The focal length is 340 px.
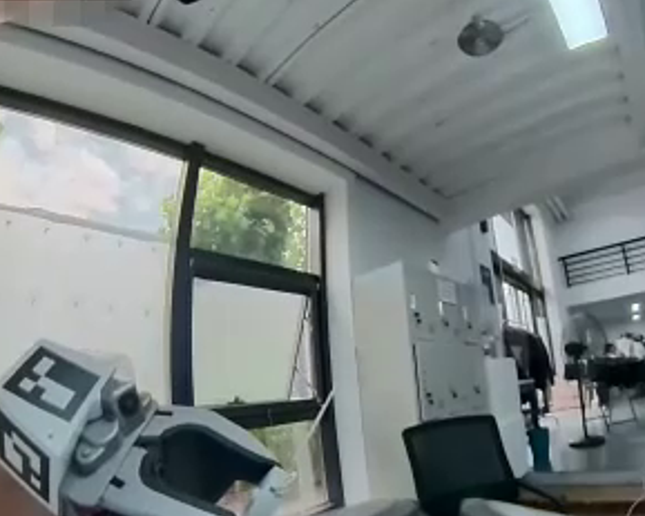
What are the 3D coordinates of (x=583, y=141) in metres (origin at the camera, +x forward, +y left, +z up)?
(2.083, -1.894, 1.015)

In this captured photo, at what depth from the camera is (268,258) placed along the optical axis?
2288mm

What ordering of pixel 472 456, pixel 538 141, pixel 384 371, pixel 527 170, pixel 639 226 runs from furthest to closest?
pixel 639 226 → pixel 527 170 → pixel 538 141 → pixel 384 371 → pixel 472 456

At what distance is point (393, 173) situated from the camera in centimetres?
268.3

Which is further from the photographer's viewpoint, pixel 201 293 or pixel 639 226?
pixel 639 226

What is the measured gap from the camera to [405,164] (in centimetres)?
275.2

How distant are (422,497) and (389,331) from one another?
0.898 m

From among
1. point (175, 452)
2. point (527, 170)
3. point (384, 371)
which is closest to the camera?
point (175, 452)

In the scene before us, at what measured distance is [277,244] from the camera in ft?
7.759

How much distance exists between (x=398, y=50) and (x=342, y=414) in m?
2.136

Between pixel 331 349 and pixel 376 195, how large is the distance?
3.981 ft

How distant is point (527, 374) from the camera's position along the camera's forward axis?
10.329 feet

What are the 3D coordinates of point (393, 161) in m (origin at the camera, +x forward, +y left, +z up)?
(2.716, -0.541, 0.785)

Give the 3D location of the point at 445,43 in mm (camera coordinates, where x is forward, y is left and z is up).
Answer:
(1667, -572, 1190)

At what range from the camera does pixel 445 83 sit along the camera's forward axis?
1935mm

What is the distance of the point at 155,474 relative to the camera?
20.0 centimetres

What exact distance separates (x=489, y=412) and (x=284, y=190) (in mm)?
2110

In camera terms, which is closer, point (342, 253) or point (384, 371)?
point (384, 371)

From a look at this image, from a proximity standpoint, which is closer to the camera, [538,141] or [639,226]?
[538,141]

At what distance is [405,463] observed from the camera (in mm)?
1524

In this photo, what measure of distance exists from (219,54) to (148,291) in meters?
1.281

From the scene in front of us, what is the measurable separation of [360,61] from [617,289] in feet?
15.540

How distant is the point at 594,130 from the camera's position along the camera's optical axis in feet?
6.506
